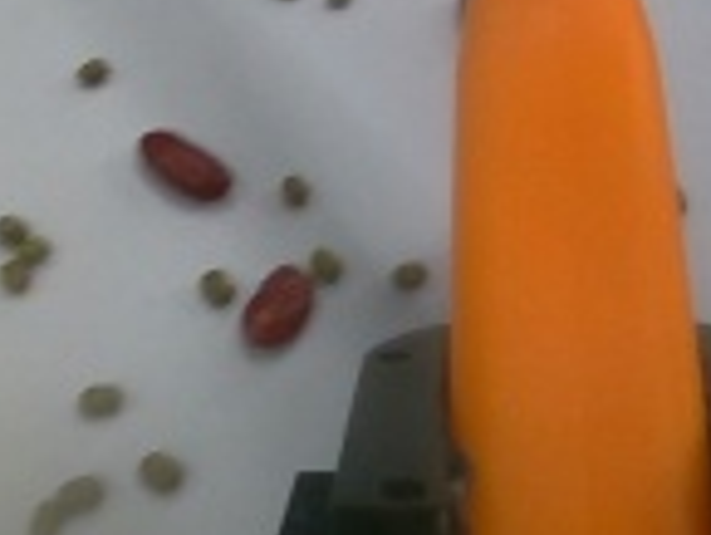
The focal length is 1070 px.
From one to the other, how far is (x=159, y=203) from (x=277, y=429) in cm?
4.3

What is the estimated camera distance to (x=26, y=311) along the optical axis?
0.521ft

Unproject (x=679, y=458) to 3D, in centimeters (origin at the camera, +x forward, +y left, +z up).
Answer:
(7.9, -2.5, -1.5)

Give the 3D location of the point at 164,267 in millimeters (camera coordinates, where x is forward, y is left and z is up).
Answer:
(166, 28, 0)

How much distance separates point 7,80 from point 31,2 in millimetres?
18

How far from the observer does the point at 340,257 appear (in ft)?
0.559

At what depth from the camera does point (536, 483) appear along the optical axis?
3.10 inches

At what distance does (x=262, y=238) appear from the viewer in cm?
17.1

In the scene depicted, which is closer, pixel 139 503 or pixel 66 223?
pixel 139 503

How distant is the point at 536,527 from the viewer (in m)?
0.077

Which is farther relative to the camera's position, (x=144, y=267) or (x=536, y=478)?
(x=144, y=267)

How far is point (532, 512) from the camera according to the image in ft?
0.256

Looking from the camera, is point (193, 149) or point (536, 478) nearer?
point (536, 478)

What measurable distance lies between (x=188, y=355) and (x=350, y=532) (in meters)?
0.087

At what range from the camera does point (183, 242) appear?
0.169 m

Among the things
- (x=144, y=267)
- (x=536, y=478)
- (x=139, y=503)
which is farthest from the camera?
(x=144, y=267)

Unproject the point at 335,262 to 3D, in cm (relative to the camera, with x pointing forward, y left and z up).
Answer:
(16.8, 0.3, 0.1)

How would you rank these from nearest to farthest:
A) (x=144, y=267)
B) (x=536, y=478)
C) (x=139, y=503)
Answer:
(x=536, y=478) < (x=139, y=503) < (x=144, y=267)

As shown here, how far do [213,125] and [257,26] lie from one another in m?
0.024

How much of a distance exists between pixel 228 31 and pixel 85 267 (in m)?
0.055

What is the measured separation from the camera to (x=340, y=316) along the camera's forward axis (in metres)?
0.165

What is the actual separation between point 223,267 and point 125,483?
38 mm

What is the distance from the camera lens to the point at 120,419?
15.1cm
